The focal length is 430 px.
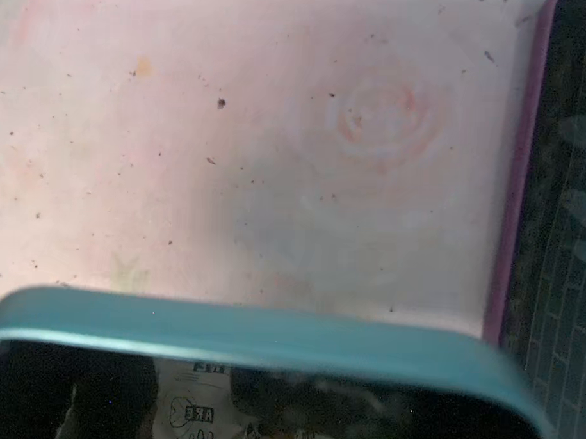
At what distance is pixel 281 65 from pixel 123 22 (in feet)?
0.205

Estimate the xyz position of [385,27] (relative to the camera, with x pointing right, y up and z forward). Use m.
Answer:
(0.031, 0.064, 0.155)

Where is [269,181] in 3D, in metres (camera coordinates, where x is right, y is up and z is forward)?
(-0.009, 0.013, 0.156)

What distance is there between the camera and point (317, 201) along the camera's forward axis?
156 mm

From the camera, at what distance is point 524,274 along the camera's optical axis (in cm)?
15.2

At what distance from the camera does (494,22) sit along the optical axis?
0.156m

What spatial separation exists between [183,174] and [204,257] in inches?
1.16

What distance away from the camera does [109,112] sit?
0.500 feet

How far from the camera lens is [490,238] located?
0.522ft

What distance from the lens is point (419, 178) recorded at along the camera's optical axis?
157 mm

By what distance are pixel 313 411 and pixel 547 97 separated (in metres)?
0.122

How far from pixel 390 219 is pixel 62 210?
0.395 feet

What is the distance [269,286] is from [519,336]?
0.260 feet

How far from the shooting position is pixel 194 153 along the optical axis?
0.154 metres

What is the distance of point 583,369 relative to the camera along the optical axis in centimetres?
15.5

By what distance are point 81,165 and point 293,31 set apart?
3.62 inches

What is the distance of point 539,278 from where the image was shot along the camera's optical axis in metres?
0.153

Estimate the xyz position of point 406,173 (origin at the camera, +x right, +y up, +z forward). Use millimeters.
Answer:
(37, 16, 157)
